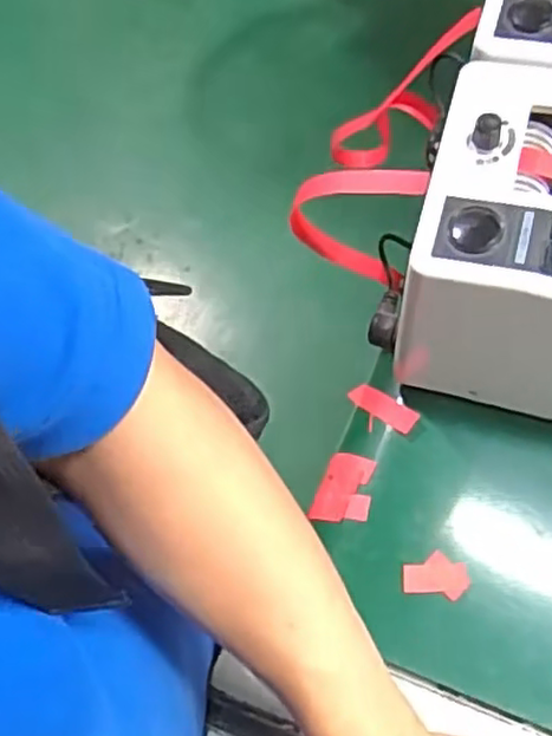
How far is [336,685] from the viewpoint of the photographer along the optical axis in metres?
0.30

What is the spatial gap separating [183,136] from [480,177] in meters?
1.23

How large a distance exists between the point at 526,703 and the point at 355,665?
0.503 feet

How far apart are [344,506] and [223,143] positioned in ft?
3.73

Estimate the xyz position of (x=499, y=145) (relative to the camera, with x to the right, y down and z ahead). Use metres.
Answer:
(0.110, -0.108, 0.366)

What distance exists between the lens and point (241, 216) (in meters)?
1.46

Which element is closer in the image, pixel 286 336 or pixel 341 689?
pixel 341 689

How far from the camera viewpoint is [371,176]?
17.05 inches

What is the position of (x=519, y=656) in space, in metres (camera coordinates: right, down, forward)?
(0.136, 0.162, 0.403)

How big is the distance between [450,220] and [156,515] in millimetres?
192

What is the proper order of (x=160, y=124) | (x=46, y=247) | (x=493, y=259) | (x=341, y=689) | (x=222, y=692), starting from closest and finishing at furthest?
(x=46, y=247)
(x=341, y=689)
(x=493, y=259)
(x=222, y=692)
(x=160, y=124)

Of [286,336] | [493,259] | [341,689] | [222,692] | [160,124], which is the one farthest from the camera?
[160,124]

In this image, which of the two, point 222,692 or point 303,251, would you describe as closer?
point 222,692

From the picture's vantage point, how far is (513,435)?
454 millimetres

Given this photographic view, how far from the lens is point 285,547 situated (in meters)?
0.29

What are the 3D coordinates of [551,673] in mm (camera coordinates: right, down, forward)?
(153, 171, 398)

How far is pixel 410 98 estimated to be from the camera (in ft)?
1.81

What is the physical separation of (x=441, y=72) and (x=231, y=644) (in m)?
0.40

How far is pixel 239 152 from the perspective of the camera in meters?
1.46

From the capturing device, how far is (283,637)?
0.29 meters

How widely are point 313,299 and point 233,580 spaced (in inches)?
43.17

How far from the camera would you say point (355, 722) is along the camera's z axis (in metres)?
0.30

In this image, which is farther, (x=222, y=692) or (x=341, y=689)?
(x=222, y=692)
